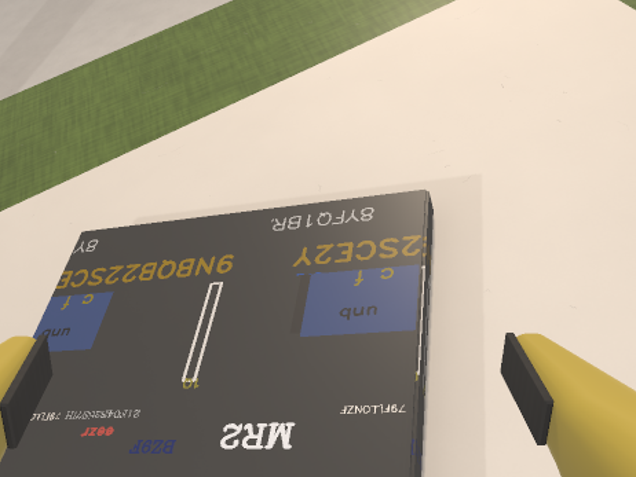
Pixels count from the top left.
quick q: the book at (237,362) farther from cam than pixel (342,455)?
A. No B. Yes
B
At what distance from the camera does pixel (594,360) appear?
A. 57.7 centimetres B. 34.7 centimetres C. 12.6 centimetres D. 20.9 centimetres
D
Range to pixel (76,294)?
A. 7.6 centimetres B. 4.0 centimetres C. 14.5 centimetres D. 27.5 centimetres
D
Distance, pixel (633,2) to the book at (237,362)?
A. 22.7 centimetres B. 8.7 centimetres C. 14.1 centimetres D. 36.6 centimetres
A
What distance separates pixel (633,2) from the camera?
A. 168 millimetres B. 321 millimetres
B
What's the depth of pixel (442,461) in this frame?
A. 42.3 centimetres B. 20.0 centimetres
B
